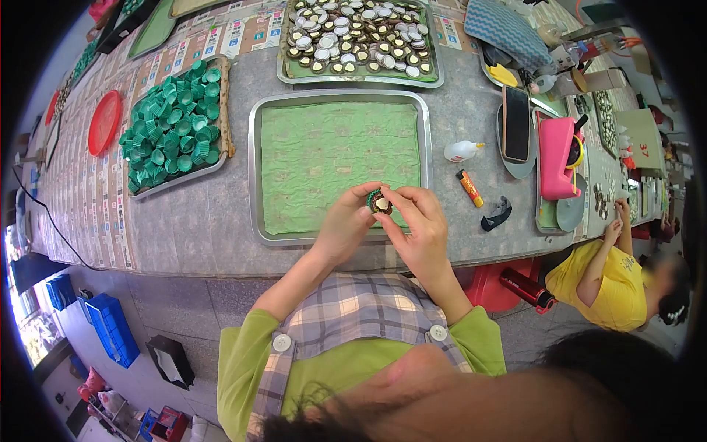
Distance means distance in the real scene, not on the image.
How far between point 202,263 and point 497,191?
0.624 m

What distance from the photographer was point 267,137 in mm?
355

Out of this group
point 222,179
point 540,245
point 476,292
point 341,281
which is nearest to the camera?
point 341,281

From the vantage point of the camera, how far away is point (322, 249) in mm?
308

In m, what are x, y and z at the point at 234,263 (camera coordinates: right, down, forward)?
(-0.227, 0.062, 0.394)

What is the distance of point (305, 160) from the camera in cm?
36.9

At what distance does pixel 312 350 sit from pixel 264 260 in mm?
215

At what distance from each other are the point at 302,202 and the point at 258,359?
10.08 inches

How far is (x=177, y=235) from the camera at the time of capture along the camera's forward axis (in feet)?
1.239

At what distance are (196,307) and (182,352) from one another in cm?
58.0

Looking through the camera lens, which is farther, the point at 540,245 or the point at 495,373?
the point at 540,245

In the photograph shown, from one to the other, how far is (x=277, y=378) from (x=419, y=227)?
0.227m

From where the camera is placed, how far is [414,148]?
371 millimetres

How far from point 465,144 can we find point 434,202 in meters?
0.160

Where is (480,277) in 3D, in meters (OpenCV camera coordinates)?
(0.488, 0.173, 0.757)

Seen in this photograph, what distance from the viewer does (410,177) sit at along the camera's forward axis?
0.381 metres

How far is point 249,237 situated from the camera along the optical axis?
389 millimetres

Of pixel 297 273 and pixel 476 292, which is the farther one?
pixel 476 292

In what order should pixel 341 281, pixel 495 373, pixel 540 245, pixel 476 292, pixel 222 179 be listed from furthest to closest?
pixel 476 292 → pixel 540 245 → pixel 222 179 → pixel 341 281 → pixel 495 373

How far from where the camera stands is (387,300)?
0.915ft

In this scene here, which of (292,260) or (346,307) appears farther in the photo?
(292,260)

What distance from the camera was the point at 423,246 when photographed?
0.789ft

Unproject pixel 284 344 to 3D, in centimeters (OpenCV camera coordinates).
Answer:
(-8.1, 13.5, 23.8)
